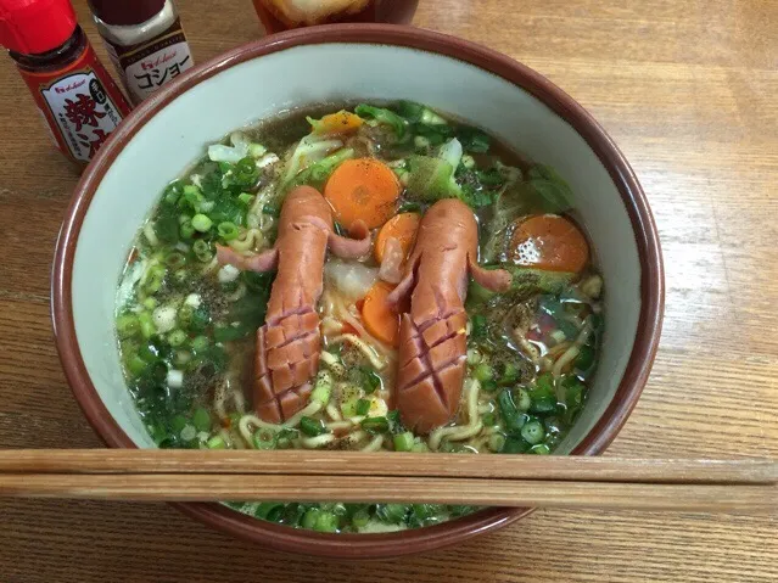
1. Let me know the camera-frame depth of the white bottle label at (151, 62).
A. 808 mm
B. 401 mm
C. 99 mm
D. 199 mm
B
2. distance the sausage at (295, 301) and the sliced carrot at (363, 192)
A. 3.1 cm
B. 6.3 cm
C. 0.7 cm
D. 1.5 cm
B
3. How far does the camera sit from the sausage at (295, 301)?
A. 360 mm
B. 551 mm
A
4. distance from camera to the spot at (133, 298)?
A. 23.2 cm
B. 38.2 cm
B
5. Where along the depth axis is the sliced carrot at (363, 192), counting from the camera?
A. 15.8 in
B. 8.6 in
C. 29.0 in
A
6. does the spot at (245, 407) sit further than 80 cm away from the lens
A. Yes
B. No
B
